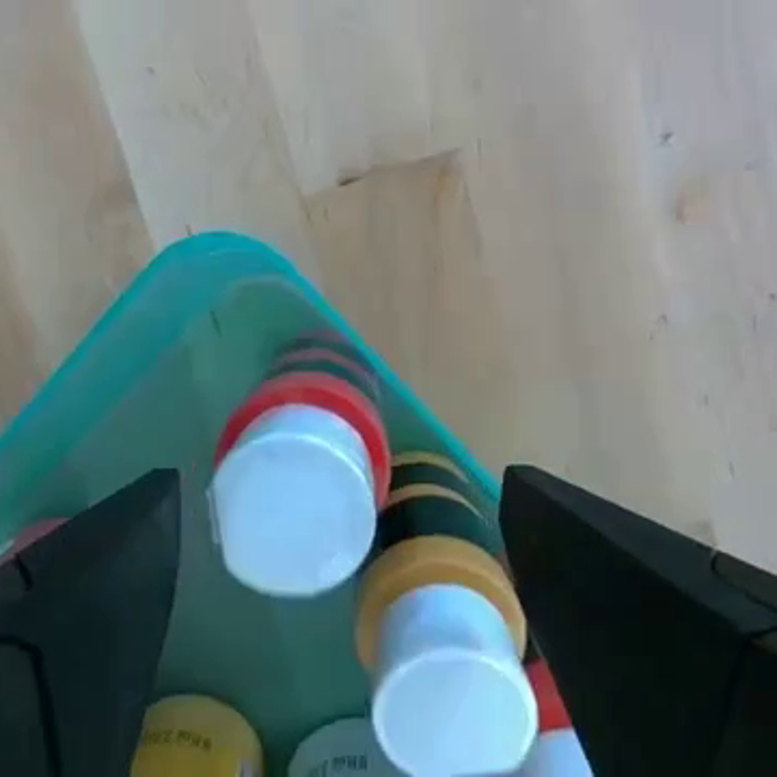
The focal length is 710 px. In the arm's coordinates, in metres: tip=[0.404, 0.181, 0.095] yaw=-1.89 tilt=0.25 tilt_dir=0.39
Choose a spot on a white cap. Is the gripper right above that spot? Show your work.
White cap: at (292, 499)
Spot straight below the gripper: (360, 500)
Offset right in the image ≈ -0.011 m
Offset up in the image ≈ 0.001 m
Image right, in the arm's axes = (cos(yaw), sin(yaw)) = (cos(-1.89), sin(-1.89)) = (-0.314, -0.949)
Image up, in the arm's axes = (-sin(yaw), cos(yaw)) = (0.949, -0.314)
Move = offset right · image right + offset up · image up = -0.011 · (-0.314, -0.949) + 0.001 · (0.949, -0.314) = (0.004, 0.010) m
Target = tip + move = (0.404, 0.181) + (0.004, 0.010) = (0.408, 0.191) m
Length of the move = √(0.004² + 0.010²) = 0.011 m
Lined up (within 0.02 m)? 0.011 < 0.02, so yes
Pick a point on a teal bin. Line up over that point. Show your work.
Teal bin: at (126, 417)
Spot straight below the gripper: (360, 500)
Offset right in the image ≈ -0.078 m
Offset up in the image ≈ -0.011 m (as if seen from straight overhead; perspective puts the point's pixel above the landing spot)
Image right, in the arm's axes = (cos(yaw), sin(yaw)) = (cos(-1.89), sin(-1.89)) = (-0.314, -0.949)
Image up, in the arm's axes = (-sin(yaw), cos(yaw)) = (0.949, -0.314)
Move = offset right · image right + offset up · image up = -0.078 · (-0.314, -0.949) + (-0.011) · (0.949, -0.314) = (0.014, 0.077) m
Target = tip + move = (0.404, 0.181) + (0.014, 0.077) = (0.418, 0.258) m
Length of the move = √(0.014² + 0.077²) = 0.078 m
Already lined up (within 0.02 m)? 0.078 ≥ 0.02, so no
